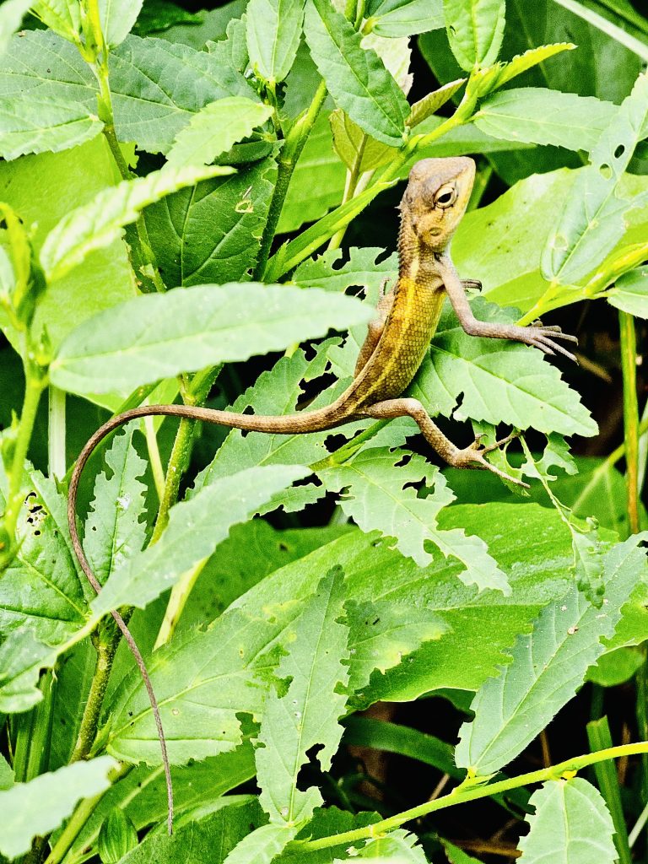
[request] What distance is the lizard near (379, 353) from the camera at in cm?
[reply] The lizard near (379, 353) sits about 41.7 cm away.
